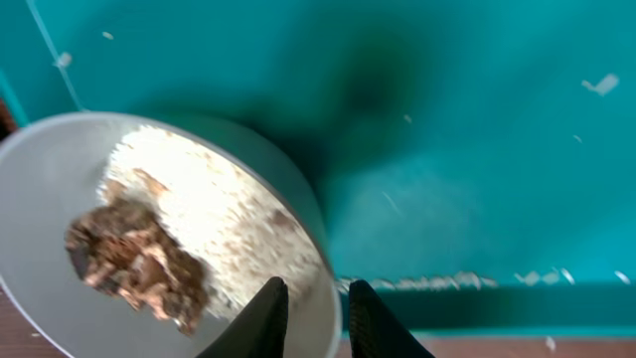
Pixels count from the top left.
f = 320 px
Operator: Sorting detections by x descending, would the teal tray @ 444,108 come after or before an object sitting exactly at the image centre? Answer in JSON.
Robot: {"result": "before"}
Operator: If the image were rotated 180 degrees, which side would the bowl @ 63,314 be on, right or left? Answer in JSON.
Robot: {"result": "right"}
